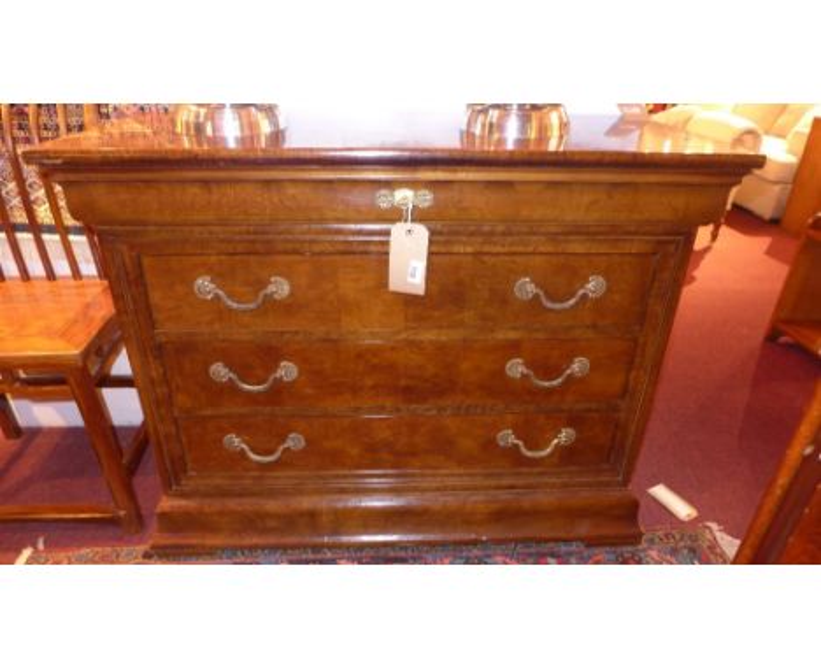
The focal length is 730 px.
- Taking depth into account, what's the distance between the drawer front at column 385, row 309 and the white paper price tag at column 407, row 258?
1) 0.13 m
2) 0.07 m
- 1
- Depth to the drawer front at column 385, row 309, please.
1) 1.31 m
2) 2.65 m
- 1
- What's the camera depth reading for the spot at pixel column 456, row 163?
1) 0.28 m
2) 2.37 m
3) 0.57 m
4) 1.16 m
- 4
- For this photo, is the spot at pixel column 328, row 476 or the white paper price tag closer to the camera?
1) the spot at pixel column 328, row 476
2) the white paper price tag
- 2
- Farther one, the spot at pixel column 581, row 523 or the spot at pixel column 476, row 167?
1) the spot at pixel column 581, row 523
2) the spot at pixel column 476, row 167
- 1
